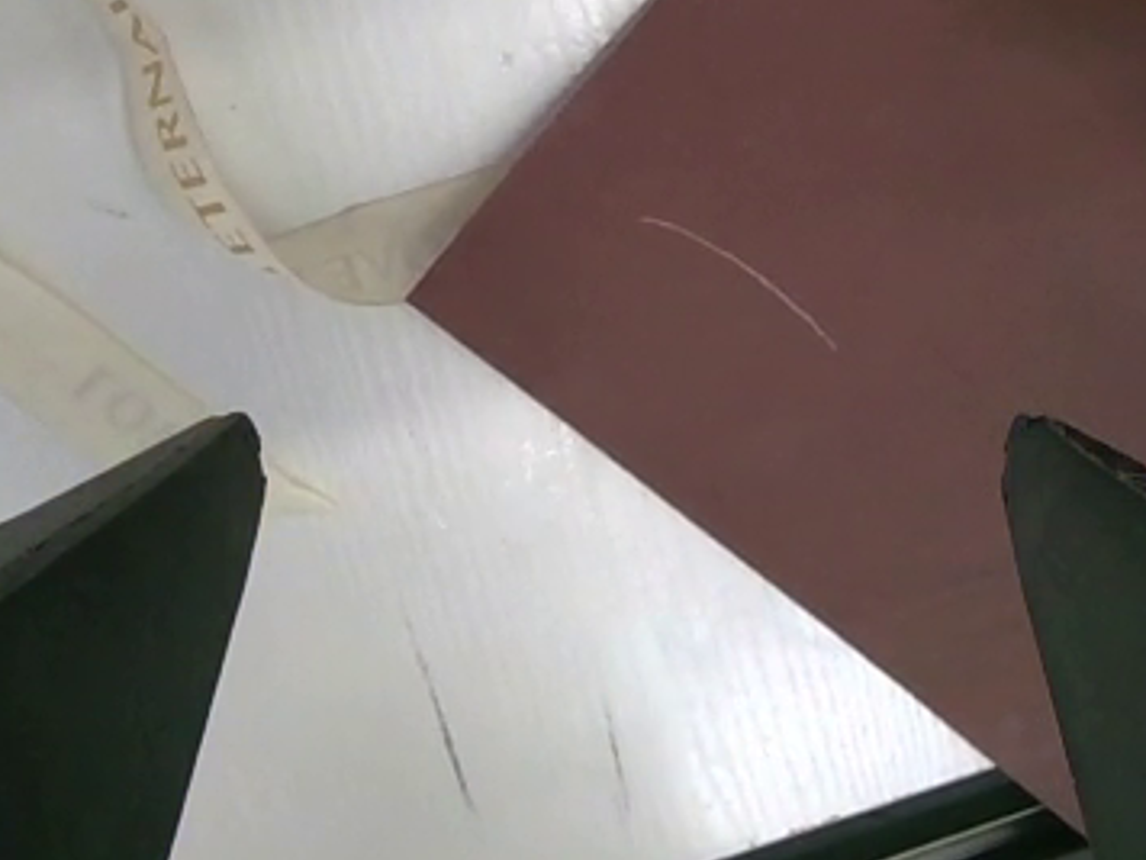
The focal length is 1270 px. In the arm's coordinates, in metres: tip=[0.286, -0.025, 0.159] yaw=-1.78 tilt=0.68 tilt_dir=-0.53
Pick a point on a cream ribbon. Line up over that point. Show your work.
Cream ribbon: pixel (8, 326)
Going straight down, the gripper lands at: (478, 227)
Gap right in the image ≈ -0.101 m
Gap up in the image ≈ -0.016 m
Image right, in the arm's axes = (cos(yaw), sin(yaw)) = (cos(-1.78), sin(-1.78)) = (-0.208, -0.978)
Image up, in the arm's axes = (-sin(yaw), cos(yaw)) = (0.978, -0.208)
Move = gap right × image right + gap up × image up = -0.101 × (-0.208, -0.978) + (-0.016) × (0.978, -0.208) = (0.005, 0.102) m
Target = tip + move = (0.286, -0.025) + (0.005, 0.102) = (0.291, 0.077) m
Length of the move = √(0.005² + 0.102²) = 0.102 m
Lined up before the move (within 0.02 m)? 0.102 ≥ 0.02, so no
